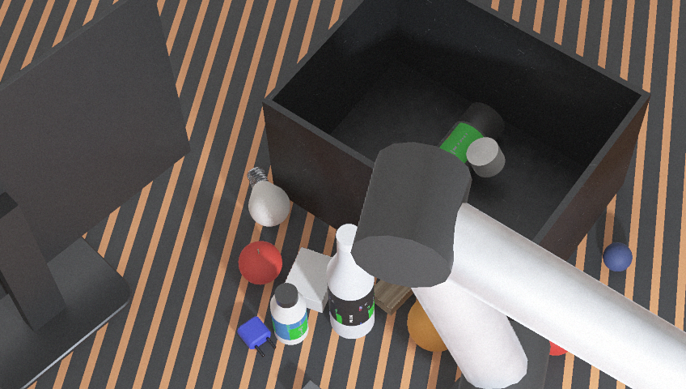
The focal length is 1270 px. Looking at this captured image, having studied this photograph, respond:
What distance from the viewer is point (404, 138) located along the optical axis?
1.868 m

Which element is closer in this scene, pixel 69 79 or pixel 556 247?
pixel 69 79

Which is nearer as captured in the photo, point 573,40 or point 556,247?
point 556,247

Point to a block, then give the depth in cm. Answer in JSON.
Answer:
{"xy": [391, 296], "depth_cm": 171.7}

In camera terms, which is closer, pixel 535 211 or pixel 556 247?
pixel 556 247

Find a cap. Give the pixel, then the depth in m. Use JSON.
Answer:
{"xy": [485, 157], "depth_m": 1.755}

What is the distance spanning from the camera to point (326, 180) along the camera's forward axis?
1.696 metres

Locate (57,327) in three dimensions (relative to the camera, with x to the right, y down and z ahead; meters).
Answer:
(-0.384, 0.178, 1.717)

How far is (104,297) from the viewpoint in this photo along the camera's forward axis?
1738 mm

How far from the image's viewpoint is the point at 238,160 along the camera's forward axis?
6.102 ft

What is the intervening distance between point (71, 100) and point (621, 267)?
761mm

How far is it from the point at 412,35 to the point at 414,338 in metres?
0.466

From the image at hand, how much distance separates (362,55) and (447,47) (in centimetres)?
12.5

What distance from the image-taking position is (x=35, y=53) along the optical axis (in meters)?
1.971

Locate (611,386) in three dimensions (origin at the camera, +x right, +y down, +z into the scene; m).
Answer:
(0.351, 0.250, 1.664)

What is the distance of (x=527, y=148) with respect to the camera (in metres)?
1.854

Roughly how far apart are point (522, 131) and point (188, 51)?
0.528m

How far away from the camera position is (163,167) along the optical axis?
1738mm

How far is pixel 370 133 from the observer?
187.5 centimetres
